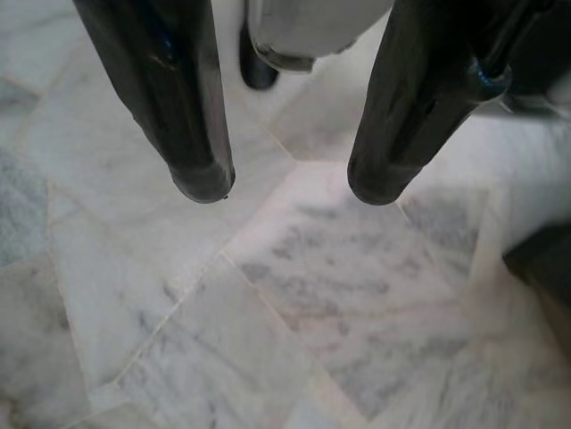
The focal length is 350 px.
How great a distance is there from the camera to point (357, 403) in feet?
2.462

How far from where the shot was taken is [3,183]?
1.910 feet

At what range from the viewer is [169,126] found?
63 millimetres

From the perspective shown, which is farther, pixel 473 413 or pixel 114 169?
pixel 473 413

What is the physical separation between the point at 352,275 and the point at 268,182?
0.810 feet

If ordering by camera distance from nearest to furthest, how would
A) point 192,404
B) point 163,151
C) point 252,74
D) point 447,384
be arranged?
1. point 163,151
2. point 252,74
3. point 192,404
4. point 447,384

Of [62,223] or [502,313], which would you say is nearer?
[62,223]

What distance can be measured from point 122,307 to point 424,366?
2.092 feet

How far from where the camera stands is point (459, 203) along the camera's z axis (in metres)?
0.705

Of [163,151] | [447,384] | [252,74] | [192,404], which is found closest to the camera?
[163,151]

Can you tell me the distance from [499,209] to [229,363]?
0.635 meters

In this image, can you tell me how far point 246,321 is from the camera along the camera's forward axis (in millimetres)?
679

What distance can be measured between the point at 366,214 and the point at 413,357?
0.342 metres

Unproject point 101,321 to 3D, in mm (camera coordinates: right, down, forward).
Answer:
(-342, 196, 643)

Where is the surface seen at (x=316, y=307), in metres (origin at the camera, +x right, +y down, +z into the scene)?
(0.056, 0.185, 0.695)

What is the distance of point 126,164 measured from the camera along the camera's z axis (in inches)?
23.67

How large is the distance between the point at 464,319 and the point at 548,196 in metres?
0.326

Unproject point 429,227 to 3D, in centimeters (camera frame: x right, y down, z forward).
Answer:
(28.3, 2.7, 70.2)

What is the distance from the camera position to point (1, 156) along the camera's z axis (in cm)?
57.4

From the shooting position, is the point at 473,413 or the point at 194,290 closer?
the point at 194,290

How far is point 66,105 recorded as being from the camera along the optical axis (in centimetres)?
57.2

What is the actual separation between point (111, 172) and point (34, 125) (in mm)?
138

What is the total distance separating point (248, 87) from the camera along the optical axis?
0.595 m
